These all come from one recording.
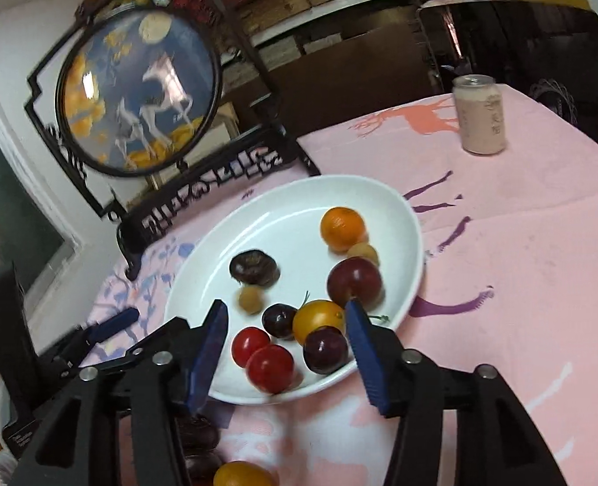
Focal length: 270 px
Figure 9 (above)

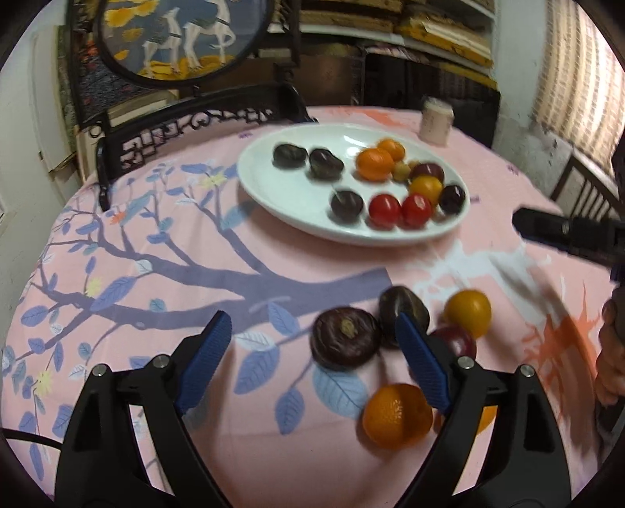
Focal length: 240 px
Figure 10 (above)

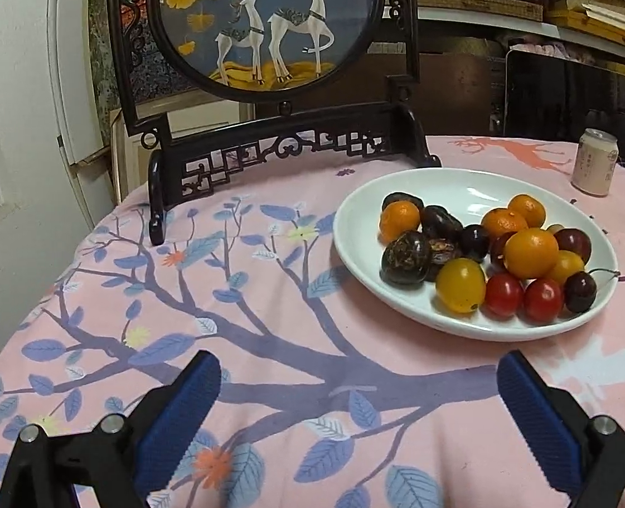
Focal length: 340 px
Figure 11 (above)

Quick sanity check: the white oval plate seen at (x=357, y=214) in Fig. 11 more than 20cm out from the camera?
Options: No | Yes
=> Yes
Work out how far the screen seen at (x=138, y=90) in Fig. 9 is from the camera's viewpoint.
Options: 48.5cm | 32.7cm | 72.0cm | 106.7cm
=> 32.7cm
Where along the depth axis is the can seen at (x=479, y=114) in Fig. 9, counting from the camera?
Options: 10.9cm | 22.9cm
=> 22.9cm
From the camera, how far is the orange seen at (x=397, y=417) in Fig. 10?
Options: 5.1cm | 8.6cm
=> 8.6cm
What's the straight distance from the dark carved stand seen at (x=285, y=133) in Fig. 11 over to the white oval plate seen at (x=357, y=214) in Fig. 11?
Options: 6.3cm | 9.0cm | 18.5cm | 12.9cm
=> 18.5cm
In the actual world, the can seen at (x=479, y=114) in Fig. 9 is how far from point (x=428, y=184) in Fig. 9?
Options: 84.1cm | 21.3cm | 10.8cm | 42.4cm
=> 10.8cm
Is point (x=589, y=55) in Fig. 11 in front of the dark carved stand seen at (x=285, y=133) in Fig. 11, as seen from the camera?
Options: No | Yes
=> No
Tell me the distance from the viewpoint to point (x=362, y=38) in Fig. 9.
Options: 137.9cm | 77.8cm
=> 77.8cm
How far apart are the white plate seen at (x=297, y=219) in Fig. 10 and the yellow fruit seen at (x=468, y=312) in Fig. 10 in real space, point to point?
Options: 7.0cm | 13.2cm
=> 13.2cm
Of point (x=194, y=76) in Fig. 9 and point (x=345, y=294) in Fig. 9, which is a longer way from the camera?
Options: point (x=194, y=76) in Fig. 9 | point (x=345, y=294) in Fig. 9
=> point (x=194, y=76) in Fig. 9
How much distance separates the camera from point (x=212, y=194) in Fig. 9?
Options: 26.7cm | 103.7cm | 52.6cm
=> 52.6cm
